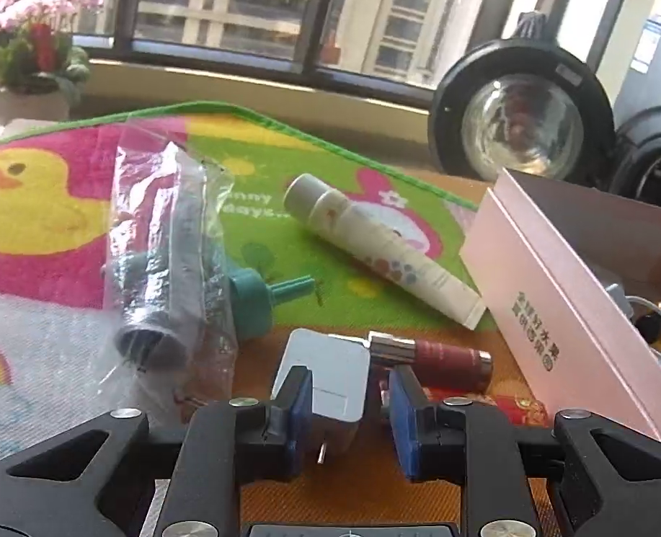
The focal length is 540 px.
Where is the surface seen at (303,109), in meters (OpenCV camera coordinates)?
(-0.099, -0.579, 1.906)

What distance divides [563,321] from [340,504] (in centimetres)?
13.3

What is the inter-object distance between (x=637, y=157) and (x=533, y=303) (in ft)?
3.925

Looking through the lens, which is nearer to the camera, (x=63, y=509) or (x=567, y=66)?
(x=63, y=509)

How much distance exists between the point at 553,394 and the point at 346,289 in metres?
0.120

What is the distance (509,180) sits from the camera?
0.303m

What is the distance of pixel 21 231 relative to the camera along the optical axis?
249 mm

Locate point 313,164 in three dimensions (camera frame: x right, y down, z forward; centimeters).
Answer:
(-1.3, -7.8, 40.0)

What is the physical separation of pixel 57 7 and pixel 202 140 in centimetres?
130.9

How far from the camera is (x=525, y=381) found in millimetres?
258

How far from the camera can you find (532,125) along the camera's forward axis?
4.451ft

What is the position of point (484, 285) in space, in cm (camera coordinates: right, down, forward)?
(9.2, 1.1, 31.3)

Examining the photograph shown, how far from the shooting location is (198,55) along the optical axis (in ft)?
5.784

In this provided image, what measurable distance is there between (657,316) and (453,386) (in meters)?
0.172

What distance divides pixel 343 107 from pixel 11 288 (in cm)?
183.1

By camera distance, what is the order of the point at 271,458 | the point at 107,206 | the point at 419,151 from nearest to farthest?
the point at 271,458 < the point at 107,206 < the point at 419,151

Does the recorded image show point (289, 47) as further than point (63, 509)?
Yes

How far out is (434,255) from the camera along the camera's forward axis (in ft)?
1.119

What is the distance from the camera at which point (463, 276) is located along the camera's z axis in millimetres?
330

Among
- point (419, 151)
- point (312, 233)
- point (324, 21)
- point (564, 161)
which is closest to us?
point (312, 233)

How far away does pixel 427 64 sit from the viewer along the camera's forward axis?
2035 mm

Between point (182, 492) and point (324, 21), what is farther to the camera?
point (324, 21)

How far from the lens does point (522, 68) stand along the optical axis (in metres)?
1.240
